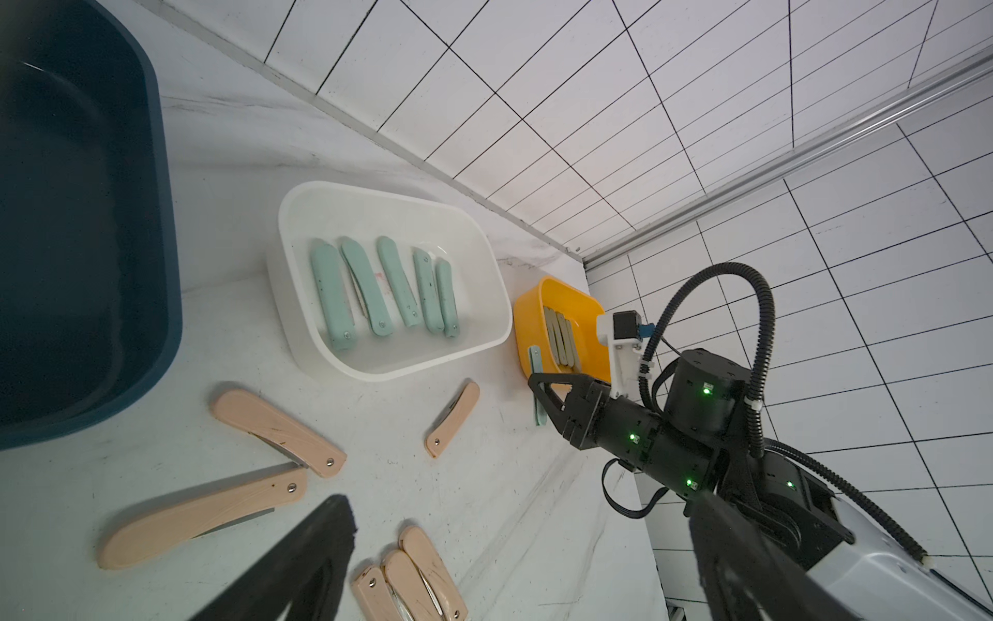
The distance separating the white rectangular plastic storage box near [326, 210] from the fingertips is 0.314 meters.
